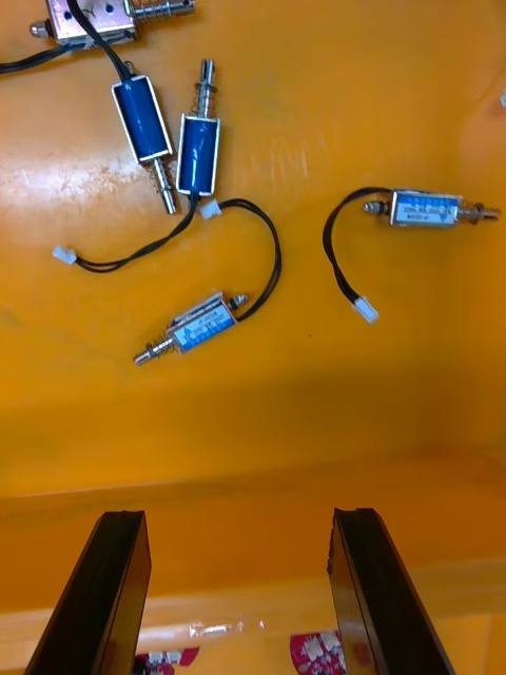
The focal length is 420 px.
distance camera the surface at (256, 602)
In centimeters, please. Format: JSON Answer: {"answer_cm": 16.7}
Depth-wise, which is further back, the surface at (384, 384) or the surface at (406, 191)? Format: JSON Answer: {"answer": "surface at (384, 384)"}
Say the depth of the surface at (354, 367). In centimeters, please. Format: JSON Answer: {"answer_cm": 21.0}
